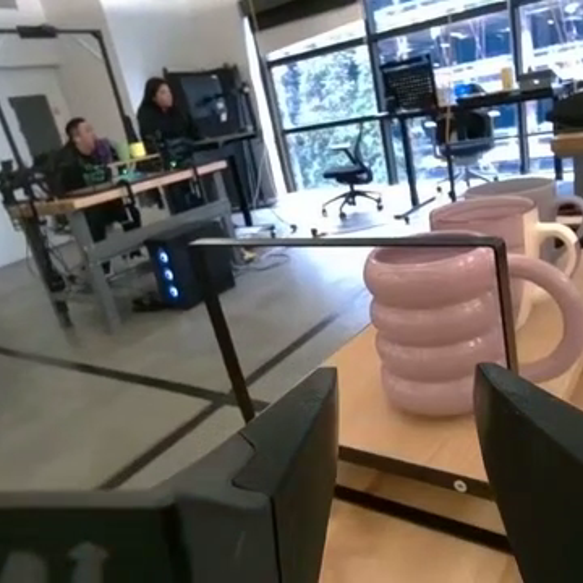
To grab the lilac mug @ (455, 324), do I steer left or right?
(A) right
(B) left
A
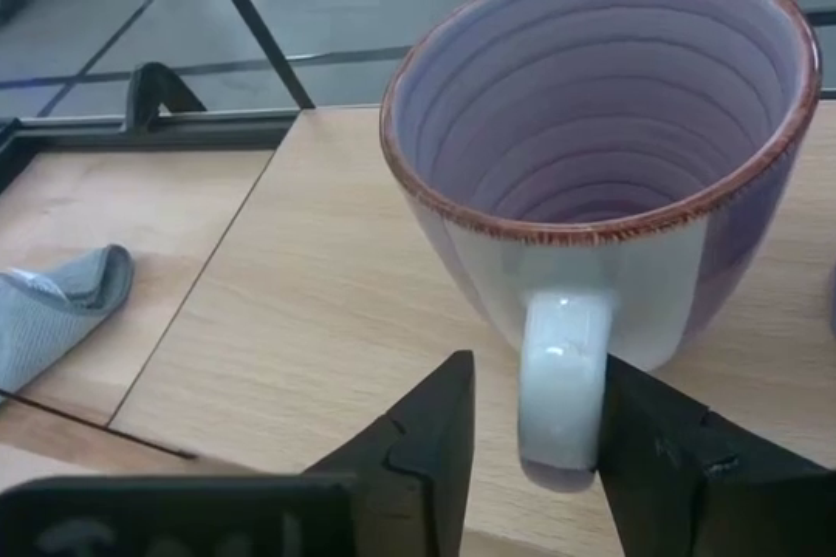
To grab the purple mug @ (604, 140), do I steer left or right?
(A) left
(B) right
B
